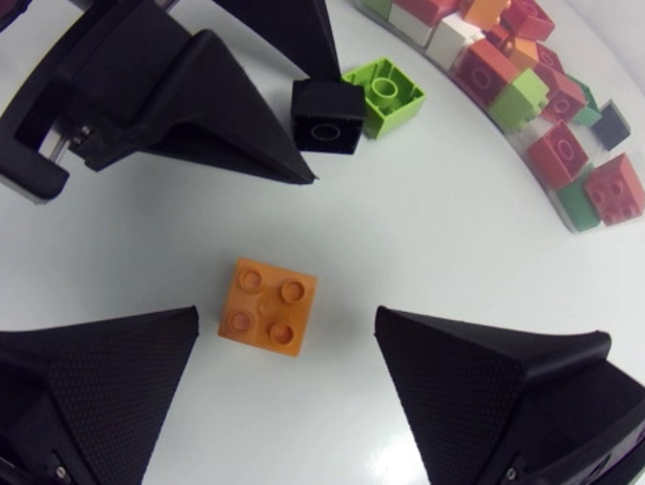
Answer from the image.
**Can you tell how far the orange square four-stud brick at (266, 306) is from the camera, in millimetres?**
114 mm.

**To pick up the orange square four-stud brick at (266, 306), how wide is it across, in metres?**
0.031 m.

